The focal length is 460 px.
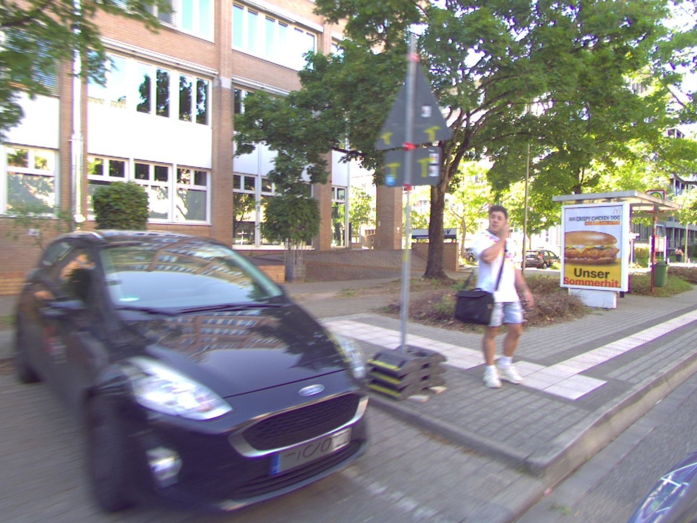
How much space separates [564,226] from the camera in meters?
11.1

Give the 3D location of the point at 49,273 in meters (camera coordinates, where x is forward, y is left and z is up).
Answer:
(3.78, 2.60, -0.10)

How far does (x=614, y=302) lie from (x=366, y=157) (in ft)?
27.5

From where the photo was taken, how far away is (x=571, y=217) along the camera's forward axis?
11.2 metres

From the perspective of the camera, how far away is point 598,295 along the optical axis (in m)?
10.8

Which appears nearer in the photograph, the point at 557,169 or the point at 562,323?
the point at 562,323

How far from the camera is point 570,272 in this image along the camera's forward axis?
1123 cm

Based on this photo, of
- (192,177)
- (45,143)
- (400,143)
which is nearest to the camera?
(400,143)

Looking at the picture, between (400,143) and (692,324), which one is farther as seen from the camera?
(692,324)

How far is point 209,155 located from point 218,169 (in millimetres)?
738

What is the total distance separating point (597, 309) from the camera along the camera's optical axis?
10.2 meters

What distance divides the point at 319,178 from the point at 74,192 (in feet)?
25.4

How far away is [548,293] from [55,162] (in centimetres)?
1475

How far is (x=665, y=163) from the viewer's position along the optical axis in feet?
78.5

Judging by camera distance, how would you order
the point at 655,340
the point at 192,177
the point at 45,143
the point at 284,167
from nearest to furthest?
the point at 655,340 → the point at 284,167 → the point at 45,143 → the point at 192,177

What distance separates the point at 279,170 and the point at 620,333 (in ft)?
30.8

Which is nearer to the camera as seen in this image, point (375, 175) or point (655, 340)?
point (655, 340)

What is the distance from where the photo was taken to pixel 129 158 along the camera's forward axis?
15594 millimetres

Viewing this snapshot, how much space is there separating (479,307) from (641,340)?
4096 millimetres

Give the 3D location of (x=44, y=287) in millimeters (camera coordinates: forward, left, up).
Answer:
(3606, 2525, -209)

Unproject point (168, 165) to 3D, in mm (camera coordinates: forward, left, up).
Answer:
(16796, 6830, 3505)

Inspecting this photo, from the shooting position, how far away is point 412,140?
4.21 m

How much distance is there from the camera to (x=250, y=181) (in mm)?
21749
